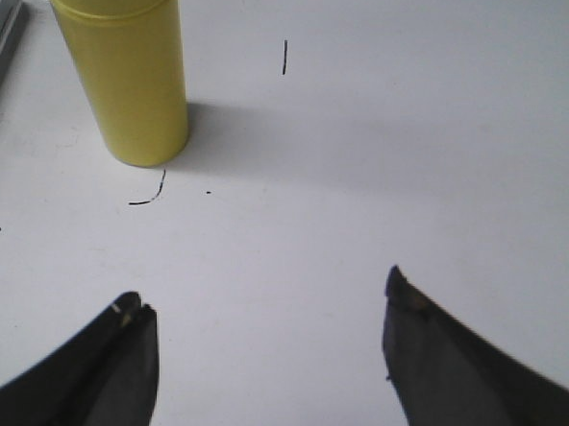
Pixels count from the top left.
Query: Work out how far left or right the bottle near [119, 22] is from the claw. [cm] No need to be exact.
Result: 7 cm left, more or less.
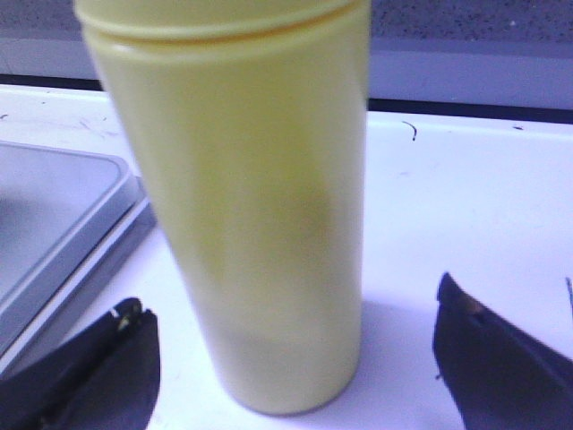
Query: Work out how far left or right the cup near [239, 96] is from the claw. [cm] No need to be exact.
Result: 1 cm left, more or less.
